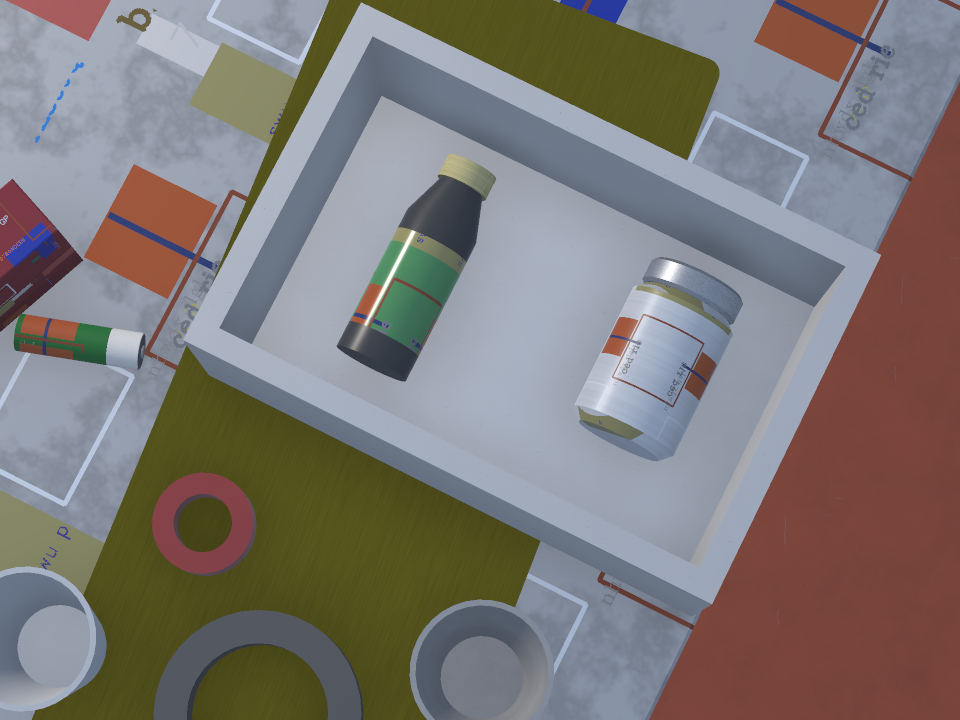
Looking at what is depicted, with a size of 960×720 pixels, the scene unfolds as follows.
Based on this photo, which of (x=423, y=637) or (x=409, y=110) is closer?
(x=423, y=637)

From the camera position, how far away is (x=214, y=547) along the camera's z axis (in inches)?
52.48

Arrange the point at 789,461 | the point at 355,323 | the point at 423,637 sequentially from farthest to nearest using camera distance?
the point at 789,461
the point at 355,323
the point at 423,637

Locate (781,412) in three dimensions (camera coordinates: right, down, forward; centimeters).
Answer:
(15.3, 2.7, 122.4)

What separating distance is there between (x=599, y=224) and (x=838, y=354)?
942 mm

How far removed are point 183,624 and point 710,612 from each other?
974 millimetres

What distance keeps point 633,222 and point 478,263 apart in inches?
3.57

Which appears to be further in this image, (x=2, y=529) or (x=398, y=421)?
(x=2, y=529)

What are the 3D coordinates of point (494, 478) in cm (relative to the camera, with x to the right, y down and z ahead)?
(0.7, 6.0, 121.9)

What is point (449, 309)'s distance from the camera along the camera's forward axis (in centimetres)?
135.1

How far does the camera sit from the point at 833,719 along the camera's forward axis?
7.236 feet

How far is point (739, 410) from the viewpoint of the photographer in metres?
1.342

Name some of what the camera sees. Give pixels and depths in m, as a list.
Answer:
- jar (659, 359): 1.285 m
- bottle (418, 271): 1.311 m

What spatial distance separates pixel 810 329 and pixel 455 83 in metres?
0.228

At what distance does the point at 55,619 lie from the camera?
1.323 m

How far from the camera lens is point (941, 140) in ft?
7.515

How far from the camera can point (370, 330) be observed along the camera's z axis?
1.307 metres

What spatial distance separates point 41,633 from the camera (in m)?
1.322
